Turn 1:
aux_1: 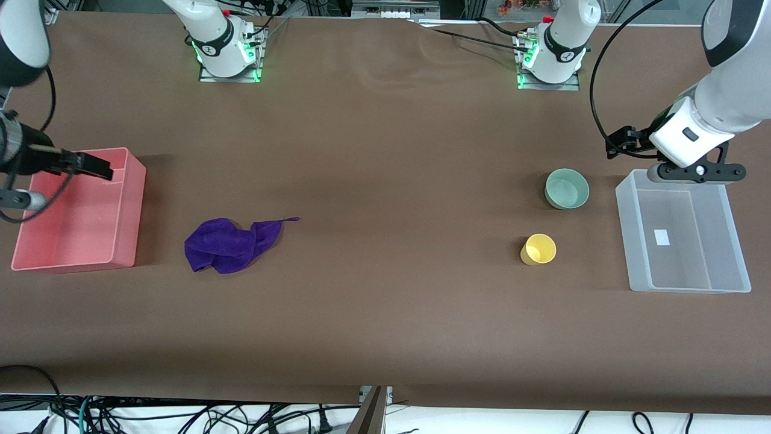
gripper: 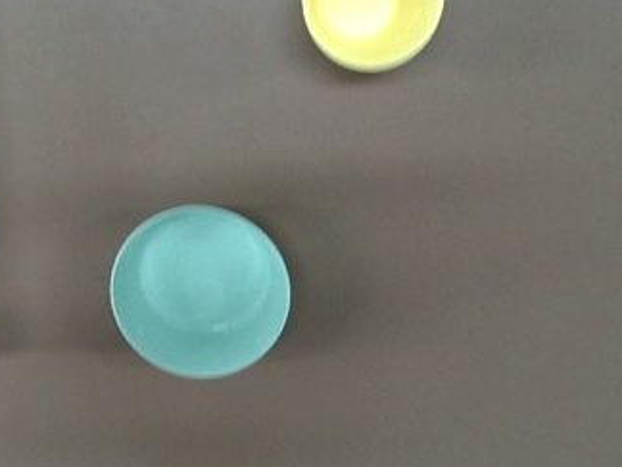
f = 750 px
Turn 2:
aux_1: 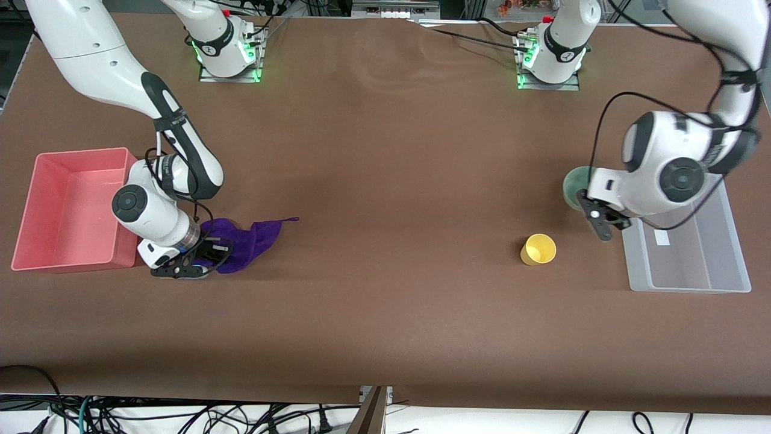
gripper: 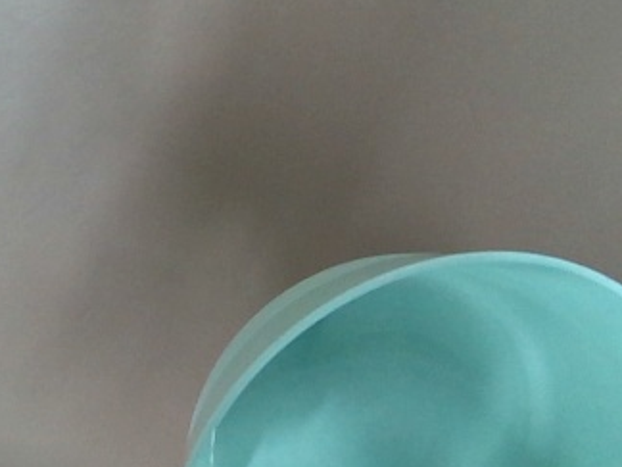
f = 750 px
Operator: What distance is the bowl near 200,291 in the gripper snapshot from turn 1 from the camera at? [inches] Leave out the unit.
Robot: 21.1
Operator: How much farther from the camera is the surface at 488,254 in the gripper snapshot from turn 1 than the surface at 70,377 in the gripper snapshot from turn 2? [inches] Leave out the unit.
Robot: 10.1
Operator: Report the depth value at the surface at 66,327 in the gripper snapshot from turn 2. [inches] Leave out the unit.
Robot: 11.3
